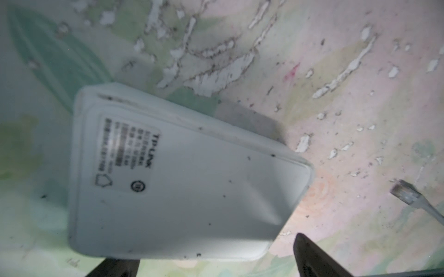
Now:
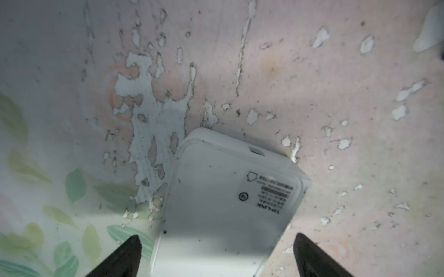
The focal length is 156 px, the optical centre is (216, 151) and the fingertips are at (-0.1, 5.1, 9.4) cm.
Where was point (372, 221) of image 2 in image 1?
[357, 168]
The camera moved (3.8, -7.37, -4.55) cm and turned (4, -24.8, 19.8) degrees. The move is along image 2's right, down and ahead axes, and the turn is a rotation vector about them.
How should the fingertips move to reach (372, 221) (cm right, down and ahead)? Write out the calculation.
Match in image 1: (357, 168)
Lens distortion: small
Corrected for the turn = (357, 168) rotated by (-4, 24.8, -19.8) degrees = (576, 88)
Shift in x = 576 - 372 = 204 px
Pixels from centre = 576 - 216 = 360 px
Depth = (focal length · move right - pixels from centre · move ahead) / shift = (156 · 3.8 - 360 · (-4.55)) / 204 = (592.8 - (-1638)) / 204 = 2230.8 / 204 = 10.9 cm
Right of the camera ≈ 11.0 cm
Down from the camera ≈ 4.6 cm
Offset = (right, down, depth) - fingertips = (11.0, 4.6, 10.9) - (-0.1, 5.1, 9.4) = (11.1, -0.5, 1.5) cm
Between the fingers? no
